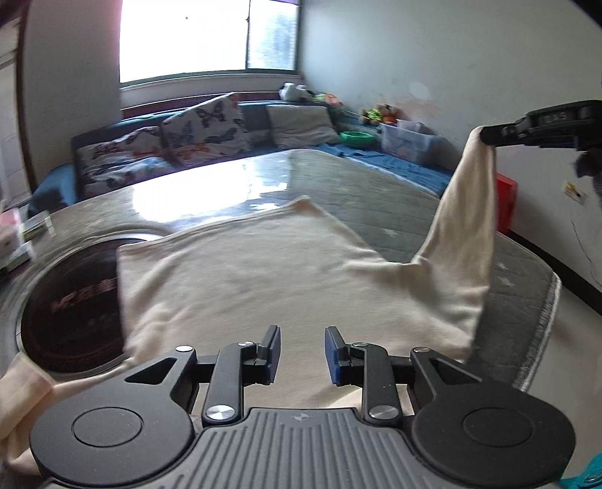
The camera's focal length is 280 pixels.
Range to the cream garment at [256, 271] in centimeters? Leave out the unit.
28.9
distance from the dark round inset at [72, 309] to the cream garment at [256, 271] in centimeters? Leave out the unit.
22.2
Which sits in front relative to the camera, the grey quilted table cover at [358, 181] or the dark round inset at [72, 309]?
dark round inset
hey which is further back, pixel [83, 370] or pixel [400, 61]
pixel [400, 61]
Looking at this photo, would you say pixel [452, 139] is nearer to the camera than pixel [378, 193]? Yes or no?
no
